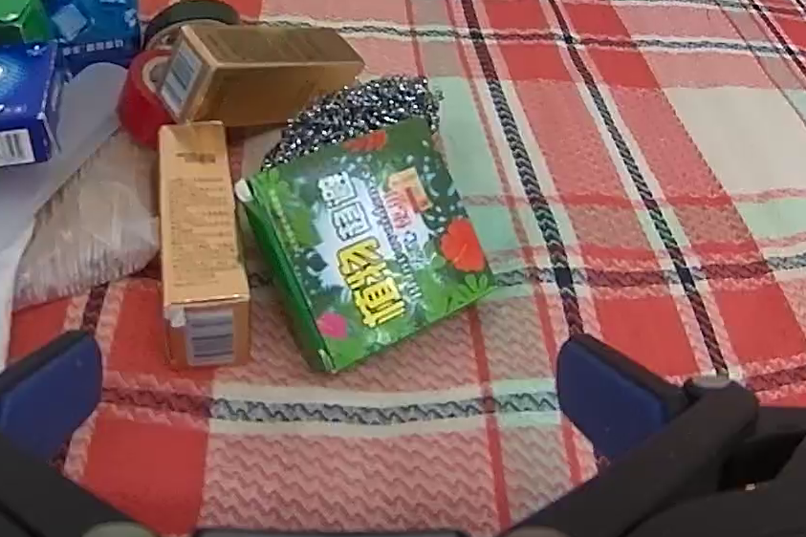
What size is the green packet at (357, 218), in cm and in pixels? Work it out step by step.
True span ≈ 6.0 cm
Edge pixels: (328, 147), (407, 337)
Apparent span = sqrt((407 - 328)^2 + (337 - 147)^2) = 206 px
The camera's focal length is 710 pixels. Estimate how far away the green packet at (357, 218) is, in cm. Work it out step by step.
Depth = focal length * true span / apparent span = 710 * 6.0 / 206 = 20.7 cm
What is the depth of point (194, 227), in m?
0.205
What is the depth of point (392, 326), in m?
0.198
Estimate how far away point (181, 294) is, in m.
0.185
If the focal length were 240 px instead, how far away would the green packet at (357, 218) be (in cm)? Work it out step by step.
Depth = focal length * true span / apparent span = 240 * 6.0 / 206 = 7.0 cm
